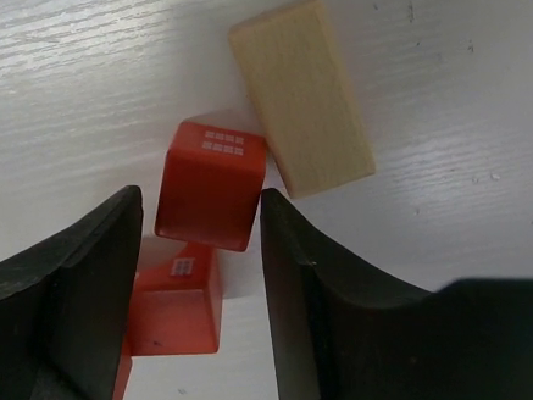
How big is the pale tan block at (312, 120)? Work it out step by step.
Physical size: about 5.8 cm
Endpoints: (272, 12), (337, 185)
Apparent size = sqrt((337 - 272)^2 + (185 - 12)^2) = 185 px
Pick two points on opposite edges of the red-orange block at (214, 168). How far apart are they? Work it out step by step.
Physical size: about 3.8 cm
Endpoints: (200, 241), (223, 128)
Apparent size = sqrt((223 - 200)^2 + (241 - 128)^2) = 115 px
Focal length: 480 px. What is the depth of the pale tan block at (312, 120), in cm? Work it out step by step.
Depth = focal length * physical size / apparent size = 480 * 5.8 / 185 = 15.0 cm
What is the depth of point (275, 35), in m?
0.140
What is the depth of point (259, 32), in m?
0.140
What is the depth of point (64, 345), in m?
0.076
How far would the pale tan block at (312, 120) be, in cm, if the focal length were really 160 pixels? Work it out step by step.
Depth = focal length * physical size / apparent size = 160 * 5.8 / 185 = 5.0 cm
